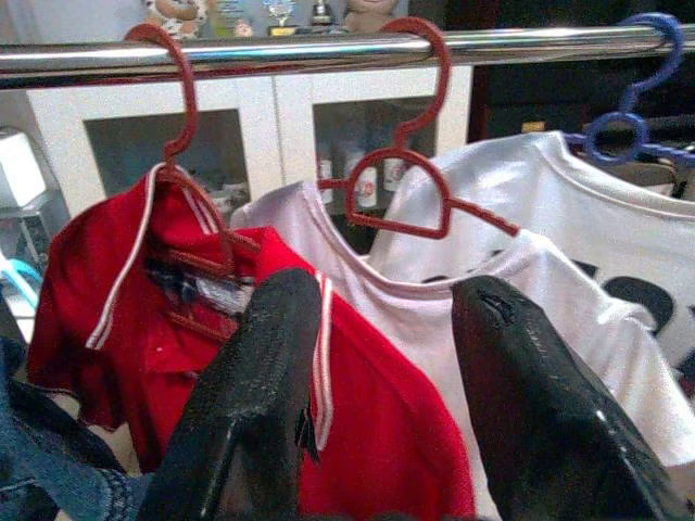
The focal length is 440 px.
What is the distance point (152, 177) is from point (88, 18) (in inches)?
35.42

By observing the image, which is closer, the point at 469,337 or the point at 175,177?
the point at 469,337

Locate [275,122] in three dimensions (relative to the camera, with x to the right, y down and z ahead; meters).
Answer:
(-0.134, -0.243, 0.781)

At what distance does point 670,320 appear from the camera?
1.166 feet

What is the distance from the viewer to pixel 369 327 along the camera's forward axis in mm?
248

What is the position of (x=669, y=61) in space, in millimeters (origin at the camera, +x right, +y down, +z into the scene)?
(223, -139, 309)

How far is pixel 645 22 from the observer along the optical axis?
31.0cm

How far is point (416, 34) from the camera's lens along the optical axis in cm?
24.8

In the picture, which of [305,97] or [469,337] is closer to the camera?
[469,337]

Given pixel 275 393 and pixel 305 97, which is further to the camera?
pixel 305 97

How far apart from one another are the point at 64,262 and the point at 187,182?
0.102 metres

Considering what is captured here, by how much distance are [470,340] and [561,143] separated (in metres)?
0.324

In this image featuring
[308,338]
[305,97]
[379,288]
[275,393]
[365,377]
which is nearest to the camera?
[275,393]

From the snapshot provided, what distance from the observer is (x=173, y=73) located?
0.685 ft

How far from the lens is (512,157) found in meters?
0.375

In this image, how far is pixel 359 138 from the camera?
0.851m

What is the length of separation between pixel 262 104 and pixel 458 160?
1.646 ft

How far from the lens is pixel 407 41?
0.805ft

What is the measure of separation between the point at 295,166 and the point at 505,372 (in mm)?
789

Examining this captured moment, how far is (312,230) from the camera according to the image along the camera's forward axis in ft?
1.050

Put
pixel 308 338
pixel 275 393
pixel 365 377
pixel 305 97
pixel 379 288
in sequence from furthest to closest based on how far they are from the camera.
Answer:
pixel 305 97, pixel 379 288, pixel 365 377, pixel 308 338, pixel 275 393

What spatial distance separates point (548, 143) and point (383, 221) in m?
0.154

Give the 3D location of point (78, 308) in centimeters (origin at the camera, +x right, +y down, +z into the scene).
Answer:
(-18.4, 3.3, 29.7)
